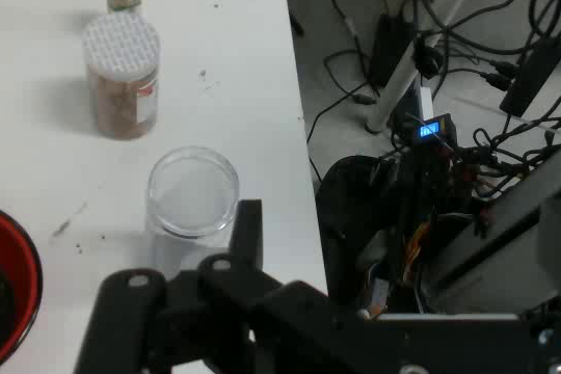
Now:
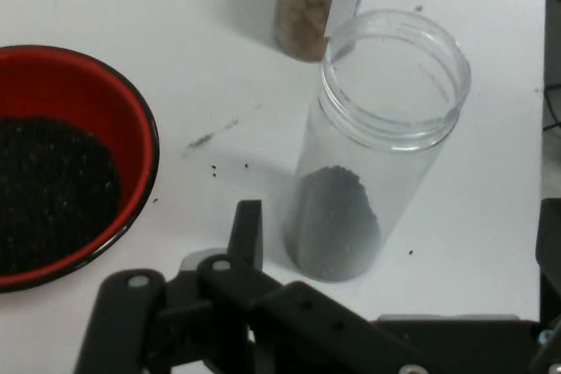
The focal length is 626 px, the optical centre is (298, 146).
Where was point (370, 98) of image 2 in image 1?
[181, 212]
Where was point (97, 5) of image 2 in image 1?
out of view
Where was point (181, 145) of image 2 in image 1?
[47, 236]
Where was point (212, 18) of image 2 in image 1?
[41, 123]
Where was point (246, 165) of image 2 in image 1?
[103, 237]
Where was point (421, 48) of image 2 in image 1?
[204, 169]
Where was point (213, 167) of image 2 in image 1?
[77, 246]
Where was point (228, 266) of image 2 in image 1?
on the gripper
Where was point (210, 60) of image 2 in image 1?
[50, 160]
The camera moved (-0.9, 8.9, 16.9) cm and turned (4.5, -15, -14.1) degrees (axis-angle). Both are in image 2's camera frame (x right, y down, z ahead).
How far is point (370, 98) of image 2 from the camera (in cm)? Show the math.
Match in image 1: (181, 212)
Lens distortion: small
With the camera's turn undone = (181, 212) rotated by (-4.5, 15, 14.1) degrees = (326, 250)
Shift in y = 250 - 98 = 152 px
Pixels from centre = 250 - 146 = 104 px
Depth = (focal length * move down - pixels from centre * move ahead) / shift = (626 * 8.9 - 104 * 16.9) / 152 = (5571.4 - 1757.6) / 152 = 3813.8 / 152 = 25.1 cm
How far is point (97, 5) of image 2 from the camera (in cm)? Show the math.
Match in image 1: out of view, so can't triangulate
Depth ~ 49.1 cm
